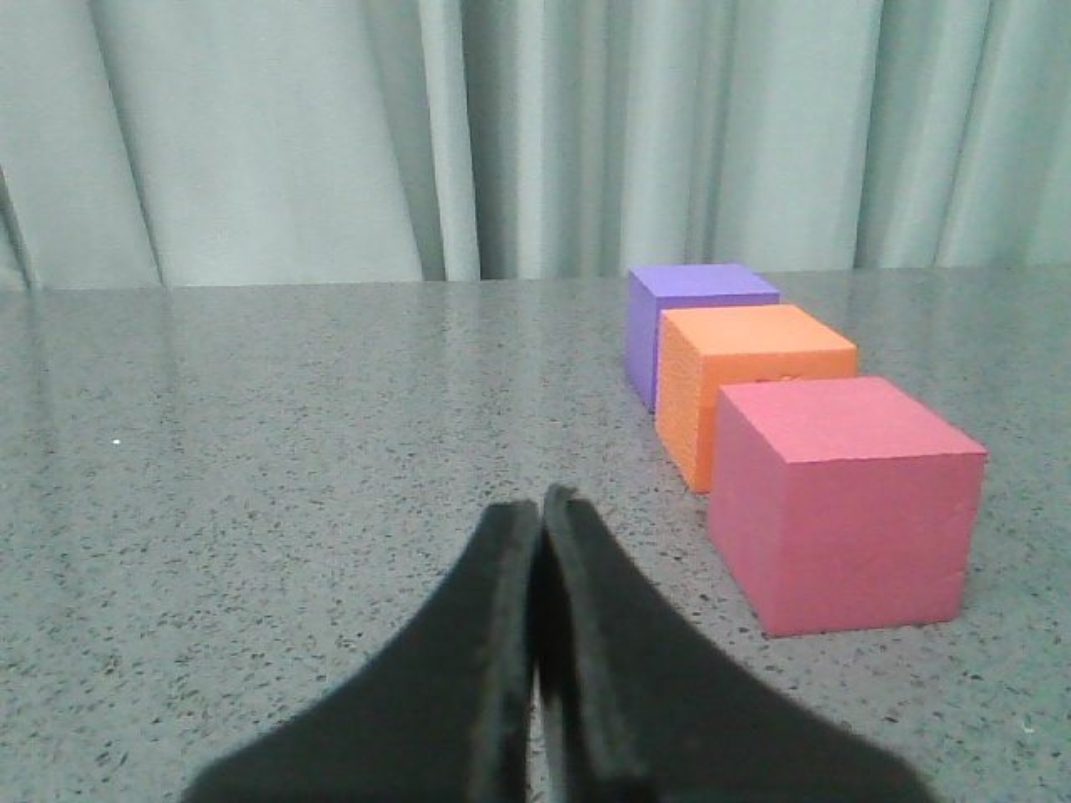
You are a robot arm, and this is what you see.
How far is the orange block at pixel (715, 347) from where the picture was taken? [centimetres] 31.8 centimetres
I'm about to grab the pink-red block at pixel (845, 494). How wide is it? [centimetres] 8.6 centimetres
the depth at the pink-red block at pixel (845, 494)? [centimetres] 23.3 centimetres
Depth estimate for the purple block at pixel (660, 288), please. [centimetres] 39.7 centimetres
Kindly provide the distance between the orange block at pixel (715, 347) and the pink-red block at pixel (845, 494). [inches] 3.8 inches
